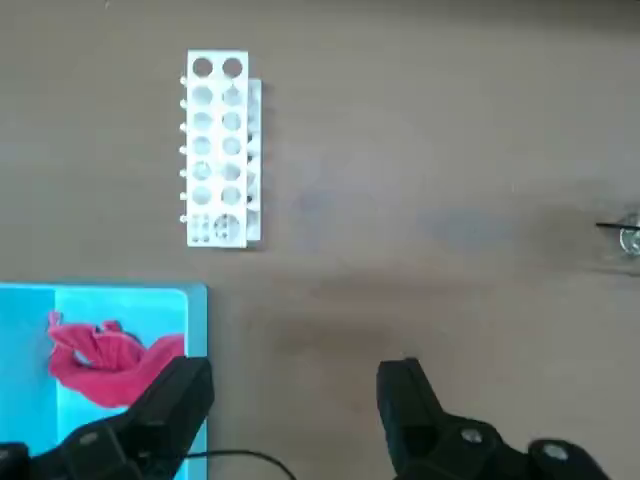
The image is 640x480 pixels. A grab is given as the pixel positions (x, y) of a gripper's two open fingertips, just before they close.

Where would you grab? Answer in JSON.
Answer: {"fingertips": [[182, 136], [255, 137]]}

